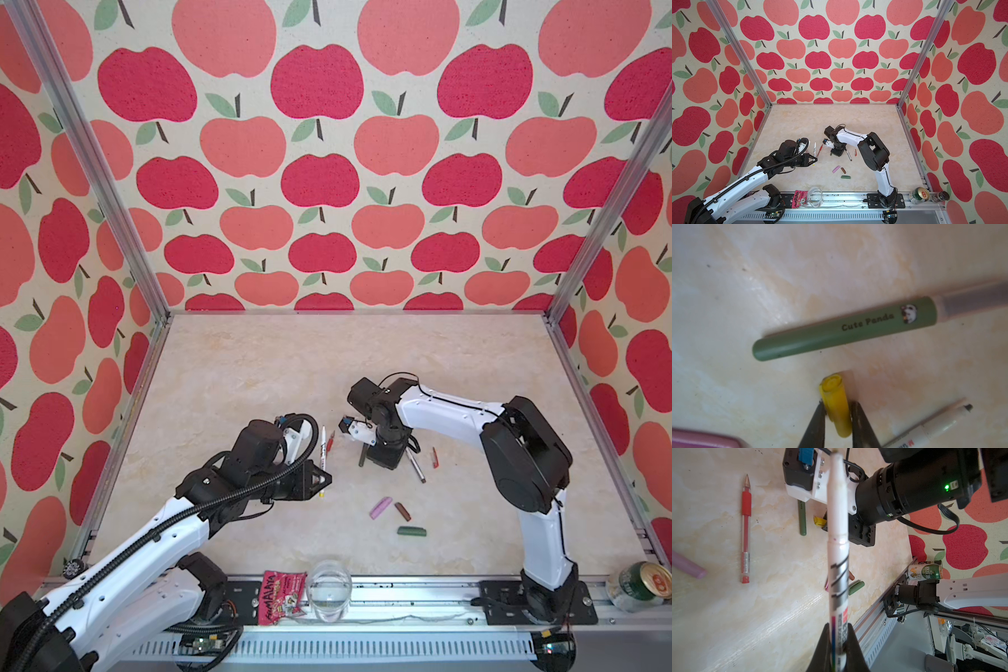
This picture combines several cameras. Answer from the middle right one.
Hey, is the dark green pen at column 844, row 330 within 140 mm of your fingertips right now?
Yes
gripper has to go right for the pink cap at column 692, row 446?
No
